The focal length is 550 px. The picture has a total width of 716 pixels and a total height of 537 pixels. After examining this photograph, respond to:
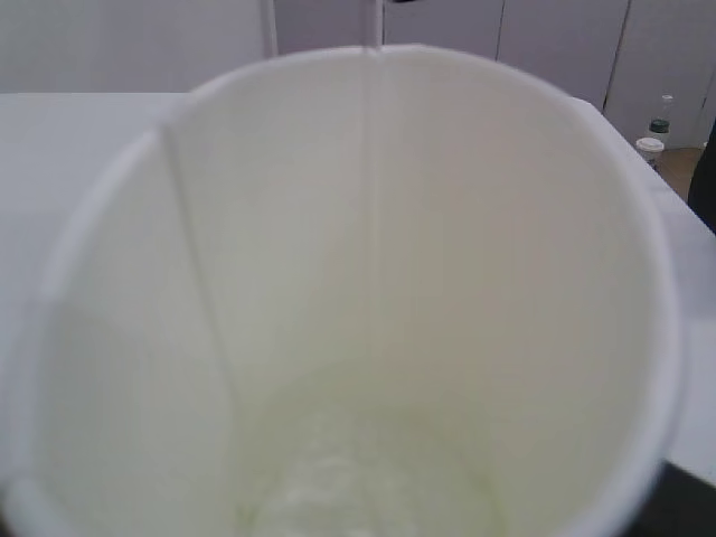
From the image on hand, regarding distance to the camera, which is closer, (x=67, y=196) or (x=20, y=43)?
(x=67, y=196)

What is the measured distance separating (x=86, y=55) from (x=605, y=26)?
1.484 meters

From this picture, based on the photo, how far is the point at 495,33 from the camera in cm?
169.5

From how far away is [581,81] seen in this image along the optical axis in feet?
5.753

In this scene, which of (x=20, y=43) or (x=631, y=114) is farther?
(x=631, y=114)

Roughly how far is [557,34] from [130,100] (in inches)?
58.55

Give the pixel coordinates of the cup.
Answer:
[279,257]

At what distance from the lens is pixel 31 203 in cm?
37.5

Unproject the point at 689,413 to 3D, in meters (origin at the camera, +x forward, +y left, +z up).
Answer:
(0.229, -0.136, -0.067)

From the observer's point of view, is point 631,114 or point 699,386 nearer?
point 699,386

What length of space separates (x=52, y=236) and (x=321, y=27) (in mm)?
1439

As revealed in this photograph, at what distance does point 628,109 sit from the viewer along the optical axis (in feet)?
5.867

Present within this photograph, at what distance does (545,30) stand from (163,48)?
1.246 meters

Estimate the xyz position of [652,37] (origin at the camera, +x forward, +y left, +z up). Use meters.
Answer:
(1.646, -0.873, 0.631)

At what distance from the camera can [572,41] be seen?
168.2 cm

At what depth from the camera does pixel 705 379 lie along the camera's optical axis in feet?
0.797

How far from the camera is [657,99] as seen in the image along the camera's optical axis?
1.759 meters

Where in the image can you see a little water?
[364, 493]

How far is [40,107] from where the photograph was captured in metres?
0.527
